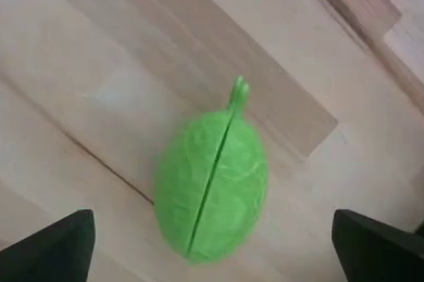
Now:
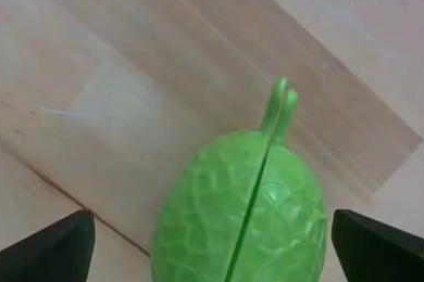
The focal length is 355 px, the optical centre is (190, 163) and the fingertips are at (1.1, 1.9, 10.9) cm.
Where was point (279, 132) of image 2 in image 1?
[238, 110]
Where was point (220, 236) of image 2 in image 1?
[200, 171]
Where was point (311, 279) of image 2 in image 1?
[257, 200]
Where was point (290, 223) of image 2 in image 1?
[244, 162]
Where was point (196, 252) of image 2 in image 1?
[185, 180]
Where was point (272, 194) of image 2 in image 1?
[233, 144]
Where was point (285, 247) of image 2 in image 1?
[240, 176]
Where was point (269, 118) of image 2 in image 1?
[231, 102]
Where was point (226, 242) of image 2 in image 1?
[204, 172]
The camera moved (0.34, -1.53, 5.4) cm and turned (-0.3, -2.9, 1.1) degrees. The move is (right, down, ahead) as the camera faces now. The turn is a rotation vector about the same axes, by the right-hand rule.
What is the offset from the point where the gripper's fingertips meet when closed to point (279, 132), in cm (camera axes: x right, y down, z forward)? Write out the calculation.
Match in image 1: (238, 110)
Lens distortion: small
Without the rotation = (238, 110) rotated by (0.3, 2.9, -1.1) degrees = (255, 107)
Disparity in y = 107 - 132 = -25 px
Pixels from centre = 107 - 163 = -56 px
Depth = (focal length * move down - pixels from centre * move ahead) / disparity = (355 * (-1.53) - (-56) * 5.4) / (-25) = (-543.15 - (-302.4)) / (-25) = -240.75 / (-25) = 9.6 cm
Right of the camera = (x - centre x) * depth / focal length = (279 - 190) * 9.6 / 355 = 2.4 cm
Down from the camera = (y - centre y) * depth / focal length = (132 - 163) * 9.6 / 355 = -0.8 cm
Offset = (right, down, depth) - fingertips = (2.4, -0.8, 9.6) - (1.1, 1.9, 10.9) = (1.3, -2.7, -1.3) cm
Would closing now pinch that exact spot? no
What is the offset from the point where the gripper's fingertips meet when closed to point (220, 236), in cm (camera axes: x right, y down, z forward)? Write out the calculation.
Match in image 1: (200, 171)
Lens distortion: small
Without the rotation = (200, 171) rotated by (0.3, 2.9, -1.1) degrees = (218, 169)
Disparity in y = 169 - 236 = -67 px
Pixels from centre = 169 - 163 = 6 px
Depth = (focal length * move down - pixels from centre * move ahead) / disparity = (355 * (-1.53) - 6 * 5.4) / (-67) = (-543.15 - 32.4) / (-67) = -575.55 / (-67) = 8.6 cm
Right of the camera = (x - centre x) * depth / focal length = (220 - 190) * 8.6 / 355 = 0.7 cm
Down from the camera = (y - centre y) * depth / focal length = (236 - 163) * 8.6 / 355 = 1.8 cm
Offset = (right, down, depth) - fingertips = (0.7, 1.8, 8.6) - (1.1, 1.9, 10.9) = (-0.4, -0.1, -2.3) cm
Would closing now pinch that exact spot? yes
